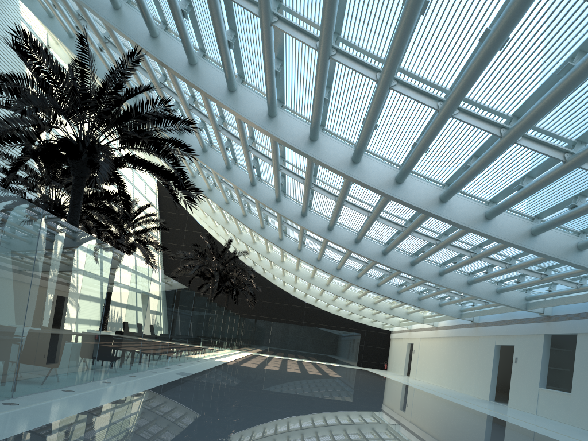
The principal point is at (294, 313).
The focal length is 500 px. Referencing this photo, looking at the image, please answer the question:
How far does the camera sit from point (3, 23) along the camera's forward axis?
61.7ft

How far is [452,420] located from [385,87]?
7.79 metres

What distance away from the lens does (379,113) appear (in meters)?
7.88

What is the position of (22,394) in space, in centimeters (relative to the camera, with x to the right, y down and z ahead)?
(-385, 114, 710)

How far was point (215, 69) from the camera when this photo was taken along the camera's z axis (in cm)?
1004

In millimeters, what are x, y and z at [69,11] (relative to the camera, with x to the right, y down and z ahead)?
(-5800, -7824, 12949)

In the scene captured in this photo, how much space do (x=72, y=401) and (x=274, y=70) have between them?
618 centimetres

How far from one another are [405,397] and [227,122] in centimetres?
1011

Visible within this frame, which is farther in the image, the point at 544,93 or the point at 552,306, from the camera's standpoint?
the point at 552,306

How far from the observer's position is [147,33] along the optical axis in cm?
1006

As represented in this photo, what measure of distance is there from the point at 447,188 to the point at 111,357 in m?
7.72

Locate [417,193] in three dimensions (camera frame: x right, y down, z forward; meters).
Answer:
(2.46, -2.39, 9.95)

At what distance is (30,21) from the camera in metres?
21.0

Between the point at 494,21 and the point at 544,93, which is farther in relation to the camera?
the point at 544,93

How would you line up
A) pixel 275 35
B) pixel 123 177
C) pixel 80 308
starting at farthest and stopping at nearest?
pixel 123 177, pixel 80 308, pixel 275 35

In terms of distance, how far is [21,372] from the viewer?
23.0ft

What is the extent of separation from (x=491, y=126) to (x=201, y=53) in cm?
616

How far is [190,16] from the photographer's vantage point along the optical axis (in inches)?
358

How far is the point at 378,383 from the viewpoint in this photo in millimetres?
22086

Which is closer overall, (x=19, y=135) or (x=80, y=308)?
(x=80, y=308)

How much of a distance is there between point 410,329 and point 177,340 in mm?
21442

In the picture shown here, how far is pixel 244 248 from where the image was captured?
34.4m

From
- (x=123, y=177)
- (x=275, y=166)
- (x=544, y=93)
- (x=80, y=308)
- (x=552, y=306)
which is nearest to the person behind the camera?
(x=544, y=93)
